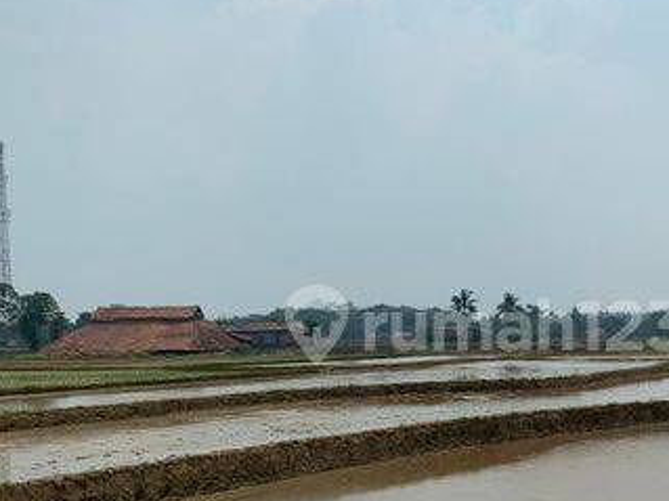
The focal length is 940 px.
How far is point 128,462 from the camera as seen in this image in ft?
46.5

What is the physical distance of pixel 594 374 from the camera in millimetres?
29829

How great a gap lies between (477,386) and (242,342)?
3935cm

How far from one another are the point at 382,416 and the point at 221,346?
128 feet

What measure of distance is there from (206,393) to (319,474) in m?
11.9

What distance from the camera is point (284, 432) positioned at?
57.2 ft

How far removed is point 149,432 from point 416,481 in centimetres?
628

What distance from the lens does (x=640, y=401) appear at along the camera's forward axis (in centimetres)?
2066

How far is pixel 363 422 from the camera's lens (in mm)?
18883

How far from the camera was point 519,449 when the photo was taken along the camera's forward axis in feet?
55.1

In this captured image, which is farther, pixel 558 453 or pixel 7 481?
pixel 558 453

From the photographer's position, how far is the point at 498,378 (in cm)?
2930

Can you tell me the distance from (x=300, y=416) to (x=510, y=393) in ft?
24.0

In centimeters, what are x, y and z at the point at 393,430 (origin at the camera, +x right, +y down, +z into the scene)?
(104, 321, 1653)

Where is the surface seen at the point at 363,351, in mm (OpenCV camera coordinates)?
(1844, 6207, 57696)

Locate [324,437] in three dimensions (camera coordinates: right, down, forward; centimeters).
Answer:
(-17, 315, 1581)

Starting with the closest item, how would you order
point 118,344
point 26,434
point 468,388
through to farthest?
point 26,434, point 468,388, point 118,344

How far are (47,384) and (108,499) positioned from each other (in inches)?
640

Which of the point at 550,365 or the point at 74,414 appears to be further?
the point at 550,365

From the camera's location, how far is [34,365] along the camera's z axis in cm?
4261

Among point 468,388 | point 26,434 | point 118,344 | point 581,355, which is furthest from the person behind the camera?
point 118,344

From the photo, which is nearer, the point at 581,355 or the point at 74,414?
the point at 74,414

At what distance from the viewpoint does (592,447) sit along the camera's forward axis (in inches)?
652
